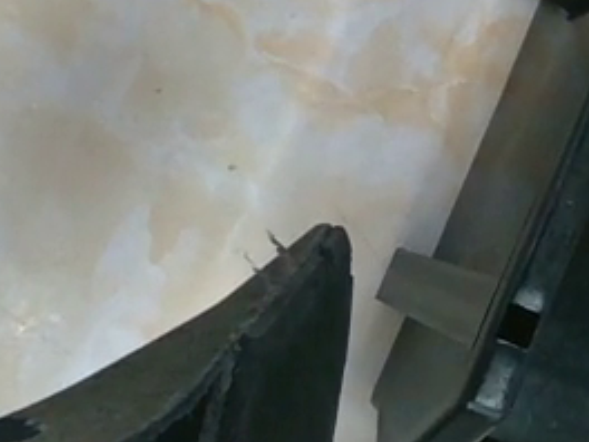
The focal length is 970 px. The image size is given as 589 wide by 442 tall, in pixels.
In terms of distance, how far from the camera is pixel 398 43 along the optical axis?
0.808ft

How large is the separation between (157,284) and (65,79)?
0.169 feet

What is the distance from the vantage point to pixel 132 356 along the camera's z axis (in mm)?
97

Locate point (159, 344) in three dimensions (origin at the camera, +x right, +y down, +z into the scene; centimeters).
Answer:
(-1.2, 1.2, 9.9)

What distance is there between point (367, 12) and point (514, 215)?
0.075 meters

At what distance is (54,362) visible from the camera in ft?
0.774

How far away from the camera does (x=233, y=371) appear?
9.2 cm

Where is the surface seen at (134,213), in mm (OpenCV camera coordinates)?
(-35, -2, 237)

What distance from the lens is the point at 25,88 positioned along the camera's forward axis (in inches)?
9.09

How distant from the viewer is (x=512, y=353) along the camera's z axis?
0.175m

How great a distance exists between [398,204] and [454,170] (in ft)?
0.057

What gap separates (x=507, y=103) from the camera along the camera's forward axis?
24.2 cm

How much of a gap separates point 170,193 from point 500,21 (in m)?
0.096

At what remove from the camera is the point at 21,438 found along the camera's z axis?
0.244ft

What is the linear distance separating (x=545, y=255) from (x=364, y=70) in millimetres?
88

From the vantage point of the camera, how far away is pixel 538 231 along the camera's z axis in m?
0.174

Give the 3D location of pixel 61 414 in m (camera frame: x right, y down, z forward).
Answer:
(-0.017, 0.015, 0.082)

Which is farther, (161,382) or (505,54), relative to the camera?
(505,54)
